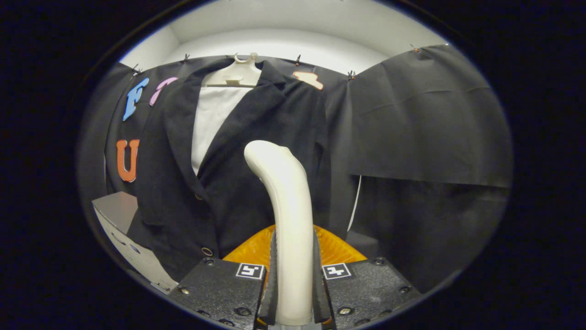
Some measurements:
[request] farther from camera: pixel (201, 199) or pixel (340, 118)?
[1] pixel (340, 118)
[2] pixel (201, 199)
[reply] [1]
[request] Can you tell if the dark jacket near (238, 155) is closer to the camera than pixel (341, 222)?
[1] No
[2] Yes
[reply] [2]
[request] Is the white shirt near (213, 118) in excess of 0.1 metres from the lens?
[1] No
[2] Yes
[reply] [2]
